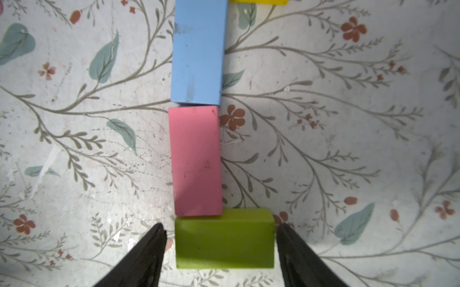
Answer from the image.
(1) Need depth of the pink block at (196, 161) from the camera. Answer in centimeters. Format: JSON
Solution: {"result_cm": 9.4}
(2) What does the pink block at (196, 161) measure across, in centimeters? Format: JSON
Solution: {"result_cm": 2.9}
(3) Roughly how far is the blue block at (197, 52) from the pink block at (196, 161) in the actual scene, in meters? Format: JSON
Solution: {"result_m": 0.057}
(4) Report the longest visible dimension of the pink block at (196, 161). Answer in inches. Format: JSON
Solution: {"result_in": 2.4}
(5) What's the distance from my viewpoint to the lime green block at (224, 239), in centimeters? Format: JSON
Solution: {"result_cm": 9.7}
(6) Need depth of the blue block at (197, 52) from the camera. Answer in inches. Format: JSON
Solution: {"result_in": 3.5}
